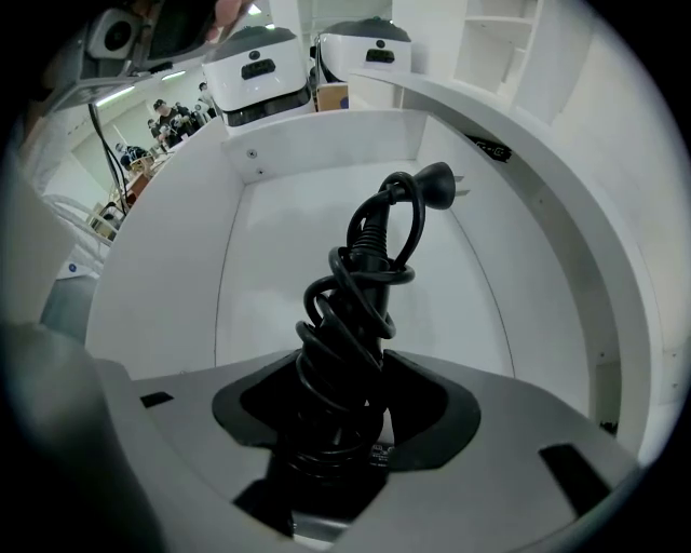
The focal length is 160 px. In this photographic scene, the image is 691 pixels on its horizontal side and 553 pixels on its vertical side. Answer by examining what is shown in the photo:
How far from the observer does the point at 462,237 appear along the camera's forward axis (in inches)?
6.76

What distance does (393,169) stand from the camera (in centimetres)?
22.1

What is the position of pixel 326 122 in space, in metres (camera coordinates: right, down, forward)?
(-0.027, -0.199, 0.167)

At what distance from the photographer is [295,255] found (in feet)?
0.559

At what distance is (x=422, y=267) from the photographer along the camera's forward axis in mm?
160

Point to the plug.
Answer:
(438, 183)

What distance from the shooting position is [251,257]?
0.172m

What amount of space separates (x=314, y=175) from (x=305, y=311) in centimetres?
19.7

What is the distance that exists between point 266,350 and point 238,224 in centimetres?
16.8

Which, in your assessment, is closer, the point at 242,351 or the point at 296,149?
the point at 242,351

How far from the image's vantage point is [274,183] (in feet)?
0.721

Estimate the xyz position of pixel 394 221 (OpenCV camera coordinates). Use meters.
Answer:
(0.056, -0.062, 0.184)

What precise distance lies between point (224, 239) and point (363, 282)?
190 millimetres

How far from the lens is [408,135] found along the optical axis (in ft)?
0.630

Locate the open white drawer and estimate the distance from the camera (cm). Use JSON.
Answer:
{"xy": [290, 238], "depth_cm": 17.9}

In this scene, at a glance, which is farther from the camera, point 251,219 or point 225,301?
point 251,219

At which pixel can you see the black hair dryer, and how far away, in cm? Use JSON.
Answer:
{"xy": [351, 323], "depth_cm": 8.8}

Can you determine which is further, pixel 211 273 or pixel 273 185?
pixel 273 185

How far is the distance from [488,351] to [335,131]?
0.318 meters

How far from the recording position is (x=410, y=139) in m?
0.198
